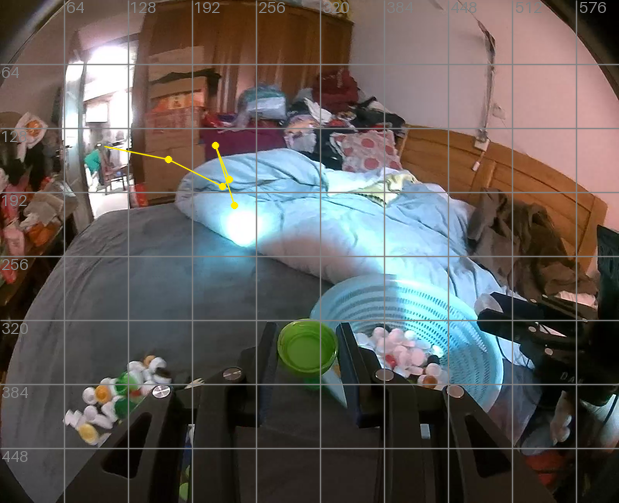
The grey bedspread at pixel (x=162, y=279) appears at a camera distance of 0.558 m.
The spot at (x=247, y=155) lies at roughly 0.860 m from the camera.
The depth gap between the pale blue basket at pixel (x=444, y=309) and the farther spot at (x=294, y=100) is 1.202 m.
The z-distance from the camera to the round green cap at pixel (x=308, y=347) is 0.118 m.
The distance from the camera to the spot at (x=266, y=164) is 0.884 m.
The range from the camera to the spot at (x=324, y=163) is 1.446 m.
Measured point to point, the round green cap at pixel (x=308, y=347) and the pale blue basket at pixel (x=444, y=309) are 0.448 m apart.
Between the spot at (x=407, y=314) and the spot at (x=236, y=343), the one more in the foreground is the spot at (x=236, y=343).
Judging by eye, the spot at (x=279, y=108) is 1.418 m from the camera.
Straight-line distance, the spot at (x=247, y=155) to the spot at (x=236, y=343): 0.740 m.
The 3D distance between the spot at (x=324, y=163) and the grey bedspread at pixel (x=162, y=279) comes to 1.243 m.
